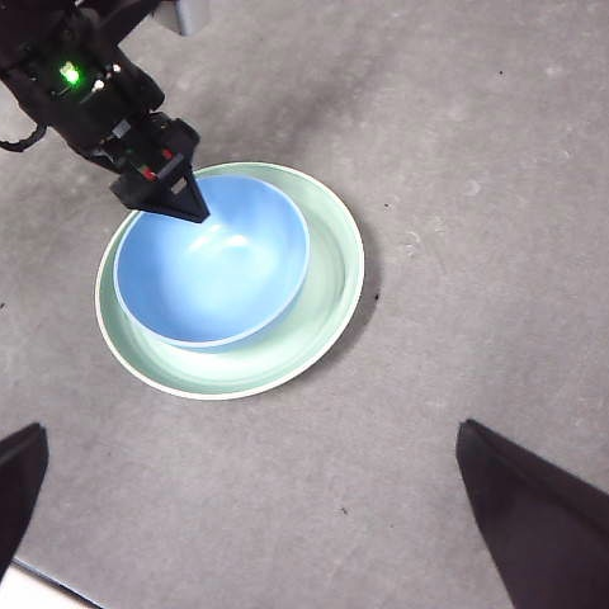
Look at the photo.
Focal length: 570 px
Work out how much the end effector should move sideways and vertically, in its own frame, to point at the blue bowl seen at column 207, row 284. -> 0.035 metres left, then 0.074 metres down
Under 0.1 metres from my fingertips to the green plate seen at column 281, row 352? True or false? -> false
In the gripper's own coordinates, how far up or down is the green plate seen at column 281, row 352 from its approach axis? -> 0.107 metres down
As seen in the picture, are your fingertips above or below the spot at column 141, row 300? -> below
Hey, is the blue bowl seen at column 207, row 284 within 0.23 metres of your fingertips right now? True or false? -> false
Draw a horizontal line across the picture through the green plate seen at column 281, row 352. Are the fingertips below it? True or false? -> true
